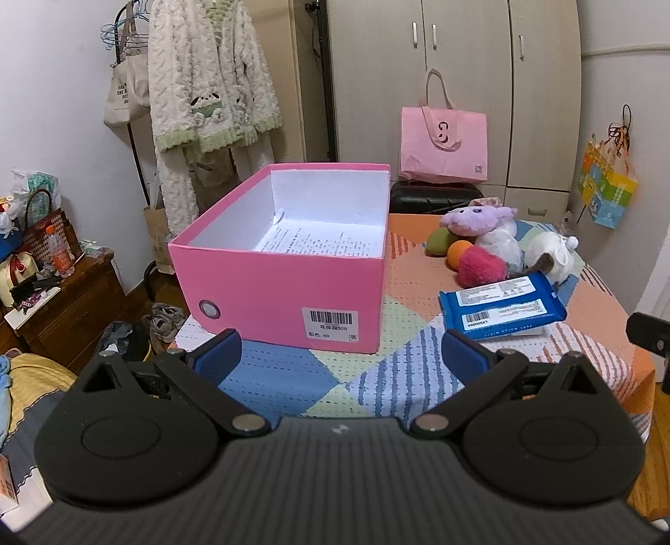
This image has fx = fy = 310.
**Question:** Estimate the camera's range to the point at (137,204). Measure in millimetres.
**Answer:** 1289 millimetres

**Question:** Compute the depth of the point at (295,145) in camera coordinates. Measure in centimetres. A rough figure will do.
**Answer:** 128 centimetres

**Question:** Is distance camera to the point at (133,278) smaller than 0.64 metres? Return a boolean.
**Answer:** False

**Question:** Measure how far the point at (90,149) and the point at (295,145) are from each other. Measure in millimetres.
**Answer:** 947 millimetres

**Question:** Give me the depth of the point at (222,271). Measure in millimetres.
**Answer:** 269 millimetres

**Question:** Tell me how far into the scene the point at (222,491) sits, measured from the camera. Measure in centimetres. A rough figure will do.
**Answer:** 4 centimetres

